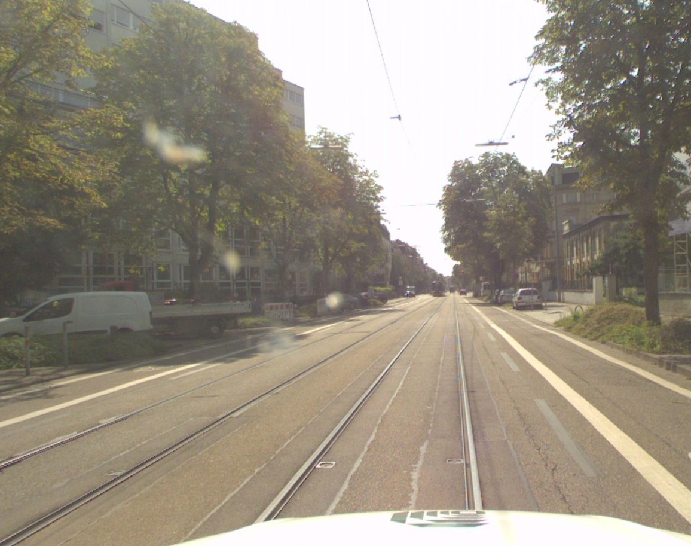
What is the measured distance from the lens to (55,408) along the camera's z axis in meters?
9.31

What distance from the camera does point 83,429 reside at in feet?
25.3

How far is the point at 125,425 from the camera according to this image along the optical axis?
7707 mm

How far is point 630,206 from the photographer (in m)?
13.1

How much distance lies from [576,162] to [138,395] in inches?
464

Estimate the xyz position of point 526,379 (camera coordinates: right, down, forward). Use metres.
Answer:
(3.10, 1.78, 9.37)

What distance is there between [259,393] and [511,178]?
56.3 m

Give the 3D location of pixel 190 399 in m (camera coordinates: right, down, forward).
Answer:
(-2.26, 1.90, 9.19)

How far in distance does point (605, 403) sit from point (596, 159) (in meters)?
9.67

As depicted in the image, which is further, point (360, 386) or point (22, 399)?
point (22, 399)

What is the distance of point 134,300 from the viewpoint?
61.2 ft

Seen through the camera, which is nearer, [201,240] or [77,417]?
[77,417]

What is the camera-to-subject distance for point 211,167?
22.5 meters

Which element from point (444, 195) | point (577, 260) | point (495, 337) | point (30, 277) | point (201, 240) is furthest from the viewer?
point (577, 260)

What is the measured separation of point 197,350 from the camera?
1837 centimetres

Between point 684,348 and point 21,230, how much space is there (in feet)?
59.2

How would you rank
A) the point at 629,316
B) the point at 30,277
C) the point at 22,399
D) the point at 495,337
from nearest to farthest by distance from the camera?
1. the point at 22,399
2. the point at 629,316
3. the point at 495,337
4. the point at 30,277

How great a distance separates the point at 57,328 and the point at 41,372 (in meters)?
3.66

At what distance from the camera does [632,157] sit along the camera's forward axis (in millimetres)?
15727

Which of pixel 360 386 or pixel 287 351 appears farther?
pixel 287 351

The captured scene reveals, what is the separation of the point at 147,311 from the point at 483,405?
13639mm

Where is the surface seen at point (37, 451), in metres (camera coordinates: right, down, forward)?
(-3.25, 1.92, 6.81)

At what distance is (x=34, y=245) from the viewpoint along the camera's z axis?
70.4ft
